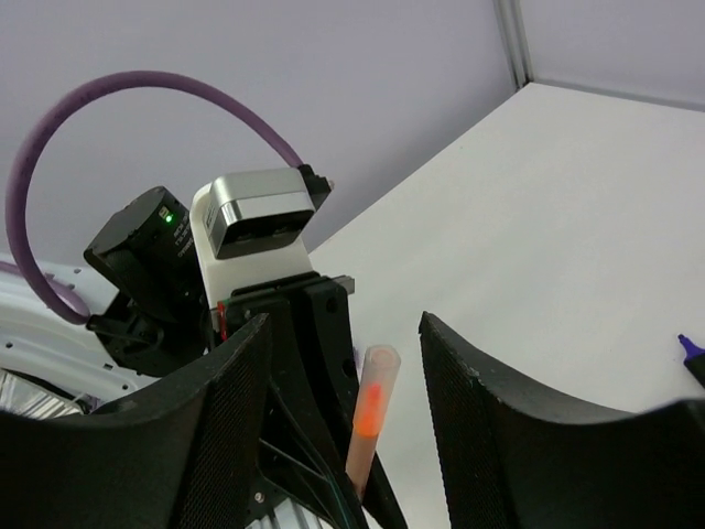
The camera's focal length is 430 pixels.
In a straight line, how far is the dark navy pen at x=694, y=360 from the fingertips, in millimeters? Approx. 384mm
